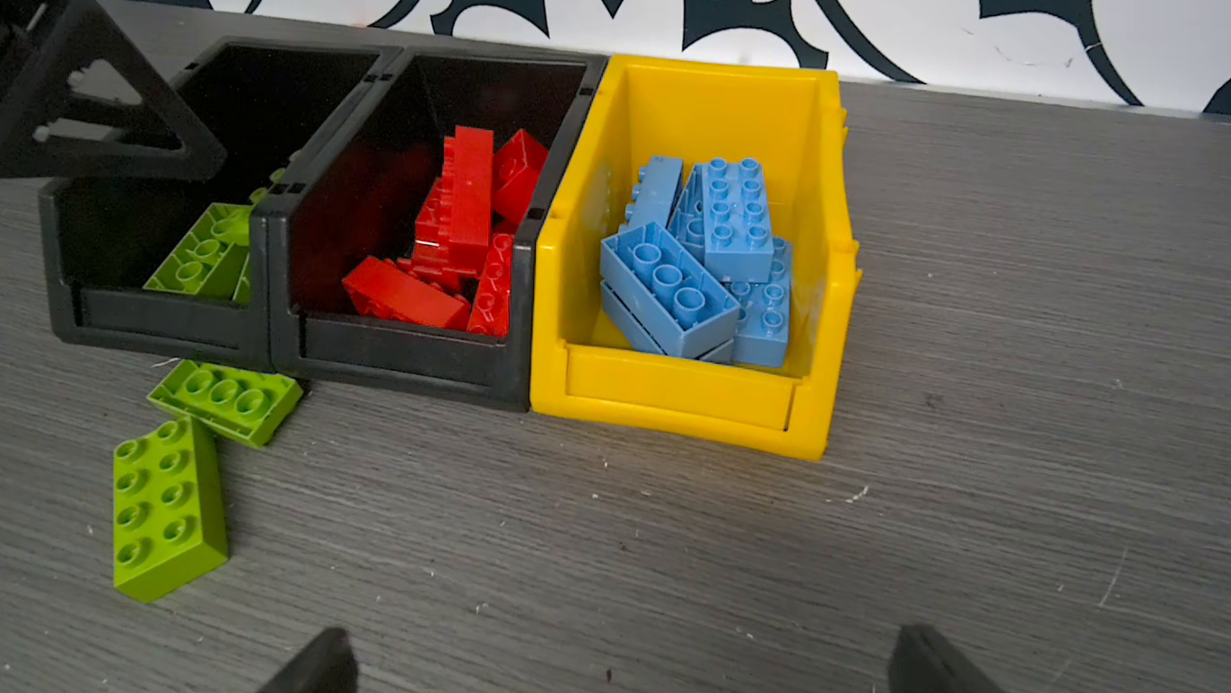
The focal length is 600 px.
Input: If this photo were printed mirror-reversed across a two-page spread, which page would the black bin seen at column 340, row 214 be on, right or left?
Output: right
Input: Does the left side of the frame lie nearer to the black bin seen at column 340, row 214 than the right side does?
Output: yes
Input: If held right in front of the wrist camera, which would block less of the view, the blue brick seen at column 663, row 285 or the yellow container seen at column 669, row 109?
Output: the blue brick
